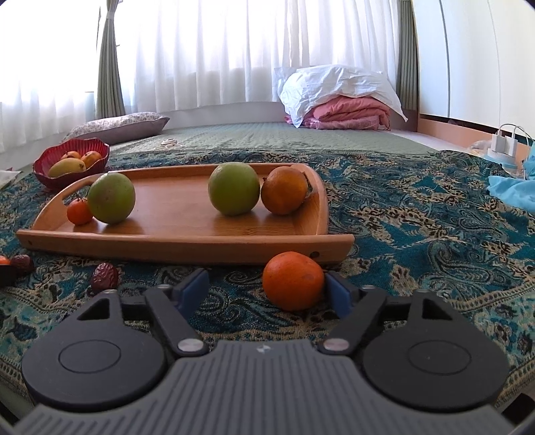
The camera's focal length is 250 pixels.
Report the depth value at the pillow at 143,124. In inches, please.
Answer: 49.0
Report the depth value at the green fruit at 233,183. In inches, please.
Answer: 9.8
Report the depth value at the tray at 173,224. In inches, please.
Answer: 10.0
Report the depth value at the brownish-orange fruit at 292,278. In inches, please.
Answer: 5.6
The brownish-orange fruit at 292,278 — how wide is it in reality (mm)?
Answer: 38
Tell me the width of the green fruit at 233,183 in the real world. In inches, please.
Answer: 2.2
